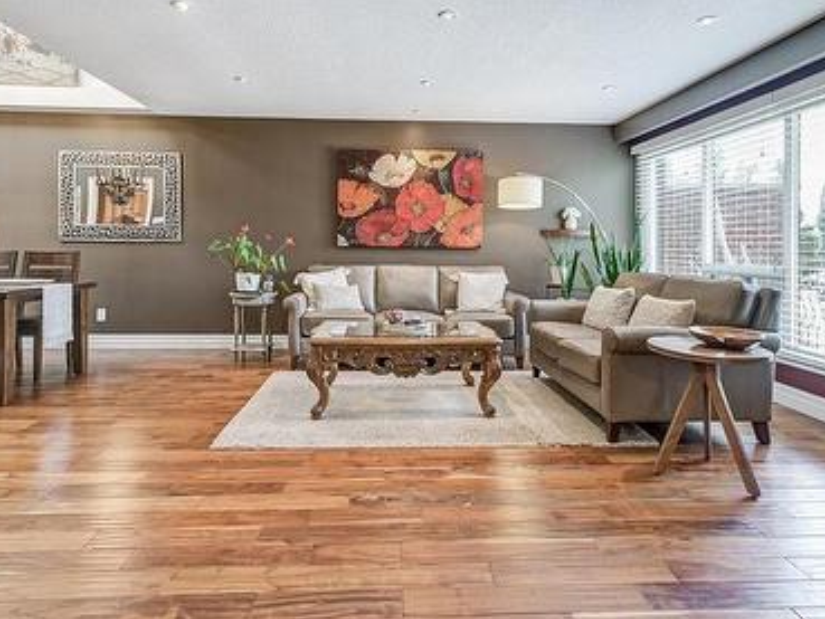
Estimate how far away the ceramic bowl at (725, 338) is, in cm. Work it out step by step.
Endpoints: (689, 331), (760, 341)
True span ≈ 31.0 cm
Span in the image = √((760 − 689)² + (341 − 331)²) = 72 px
Focal length ≈ 570 px
Distance from the camera = focal length × true span ÷ span in the image = 570 × 31.0 ÷ 72 = 245.4 cm
